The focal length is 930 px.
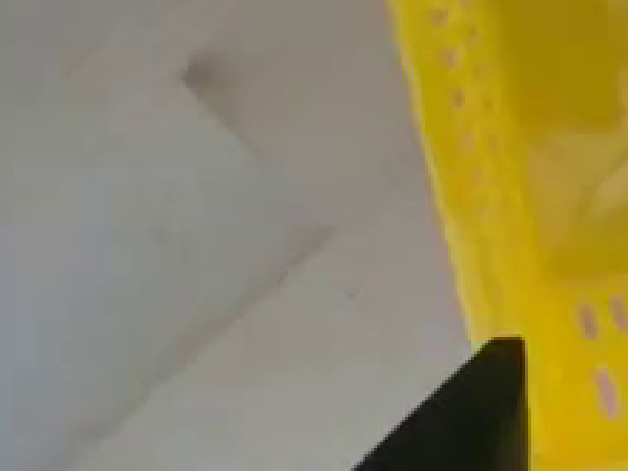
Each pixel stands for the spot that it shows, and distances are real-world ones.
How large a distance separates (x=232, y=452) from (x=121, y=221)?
62 mm

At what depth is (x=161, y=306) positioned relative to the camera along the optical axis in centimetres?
22.3

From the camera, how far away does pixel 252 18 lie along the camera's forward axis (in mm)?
200

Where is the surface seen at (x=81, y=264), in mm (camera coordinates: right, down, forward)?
(-50, 6, 222)

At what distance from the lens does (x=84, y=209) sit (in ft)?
0.717

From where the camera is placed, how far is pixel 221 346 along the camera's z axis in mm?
224

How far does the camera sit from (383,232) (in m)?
0.210

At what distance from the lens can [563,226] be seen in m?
0.202

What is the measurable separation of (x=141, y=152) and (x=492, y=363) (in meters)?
0.131

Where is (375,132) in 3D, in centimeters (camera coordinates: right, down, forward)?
(1.4, -2.2, 20.3)

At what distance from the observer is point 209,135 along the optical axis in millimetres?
209

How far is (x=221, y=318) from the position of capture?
222 millimetres

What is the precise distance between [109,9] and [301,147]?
0.048 meters

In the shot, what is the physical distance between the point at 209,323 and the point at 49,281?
3.6 cm

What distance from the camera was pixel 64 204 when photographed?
0.717ft

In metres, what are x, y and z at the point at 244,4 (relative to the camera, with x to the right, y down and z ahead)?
(-0.014, -0.048, 0.199)

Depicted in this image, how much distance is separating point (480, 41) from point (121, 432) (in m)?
0.127

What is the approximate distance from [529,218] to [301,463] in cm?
8.3
